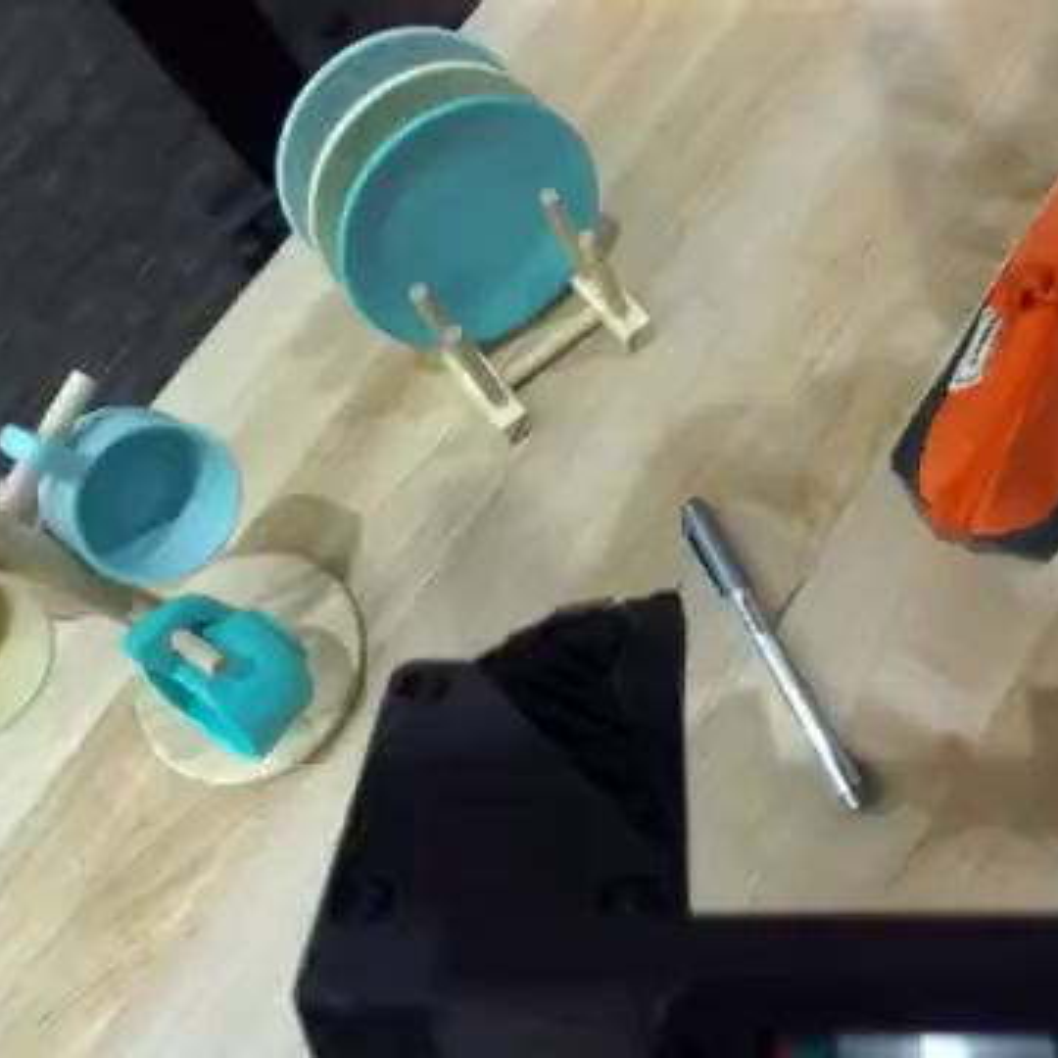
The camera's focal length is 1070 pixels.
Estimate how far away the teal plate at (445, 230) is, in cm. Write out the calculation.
True size ~ 11.1 cm
Edges: (370, 320), (565, 124)
Apparent size = sqrt((565 - 370)**2 + (320 - 124)**2) = 276 px
Depth = focal length * true size / apparent size = 1070 * 11.1 / 276 = 43.0 cm
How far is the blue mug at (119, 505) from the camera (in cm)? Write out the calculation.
True size ~ 5.6 cm
Edges: (119, 409), (119, 580)
Apparent size = 580 - 409 = 171 px
Depth = focal length * true size / apparent size = 1070 * 5.6 / 171 = 35.0 cm
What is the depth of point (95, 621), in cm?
48.2
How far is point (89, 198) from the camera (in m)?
1.725
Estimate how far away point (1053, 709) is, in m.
0.406
